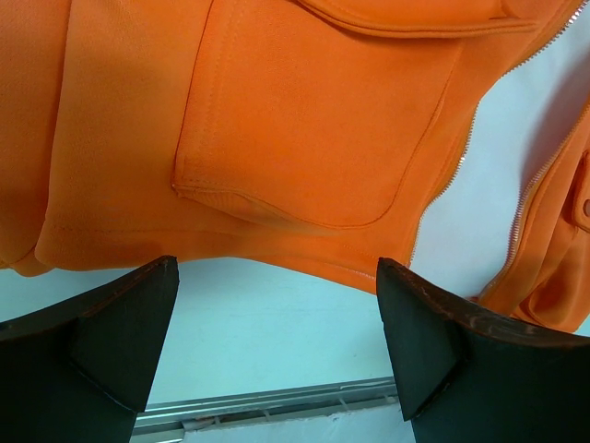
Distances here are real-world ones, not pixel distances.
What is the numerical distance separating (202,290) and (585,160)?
1.129 feet

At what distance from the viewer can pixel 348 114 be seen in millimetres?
214

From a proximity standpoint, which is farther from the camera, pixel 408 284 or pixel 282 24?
pixel 282 24

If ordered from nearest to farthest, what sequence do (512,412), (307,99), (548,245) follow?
(512,412)
(307,99)
(548,245)

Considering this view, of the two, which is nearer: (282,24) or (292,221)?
(282,24)

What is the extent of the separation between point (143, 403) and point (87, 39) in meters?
0.128

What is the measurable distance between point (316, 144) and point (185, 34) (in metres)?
0.089

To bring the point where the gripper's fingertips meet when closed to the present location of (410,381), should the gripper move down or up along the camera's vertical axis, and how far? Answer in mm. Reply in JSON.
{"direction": "down", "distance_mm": 30}

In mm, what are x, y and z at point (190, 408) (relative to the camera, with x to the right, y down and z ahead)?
(-83, 156, 305)

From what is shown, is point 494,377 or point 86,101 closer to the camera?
point 494,377

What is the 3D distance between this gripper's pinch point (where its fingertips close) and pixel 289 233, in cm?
8.8

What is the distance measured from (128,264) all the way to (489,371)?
0.496ft

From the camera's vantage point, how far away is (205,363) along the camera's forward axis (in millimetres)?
287

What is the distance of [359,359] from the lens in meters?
0.368

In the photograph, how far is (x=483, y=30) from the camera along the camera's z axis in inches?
8.29

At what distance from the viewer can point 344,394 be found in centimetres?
38.8

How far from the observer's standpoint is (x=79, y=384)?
0.271 feet

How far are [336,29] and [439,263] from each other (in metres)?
0.232

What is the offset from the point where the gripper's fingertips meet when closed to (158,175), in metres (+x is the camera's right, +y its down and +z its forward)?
(-0.054, -0.039, 0.015)

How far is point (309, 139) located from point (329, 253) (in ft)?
0.313

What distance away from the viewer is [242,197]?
0.187 metres

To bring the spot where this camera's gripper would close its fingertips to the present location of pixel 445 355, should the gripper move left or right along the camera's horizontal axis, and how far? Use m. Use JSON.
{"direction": "right", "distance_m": 0.042}

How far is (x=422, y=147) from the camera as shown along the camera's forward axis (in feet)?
0.835

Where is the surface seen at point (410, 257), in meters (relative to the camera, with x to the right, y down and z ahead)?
(0.104, 0.028, 0.306)

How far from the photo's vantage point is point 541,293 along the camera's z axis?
375 millimetres

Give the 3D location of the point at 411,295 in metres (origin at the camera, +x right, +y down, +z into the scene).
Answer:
(0.036, 0.021, 0.105)

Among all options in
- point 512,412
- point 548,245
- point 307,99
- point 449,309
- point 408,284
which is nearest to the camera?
point 512,412
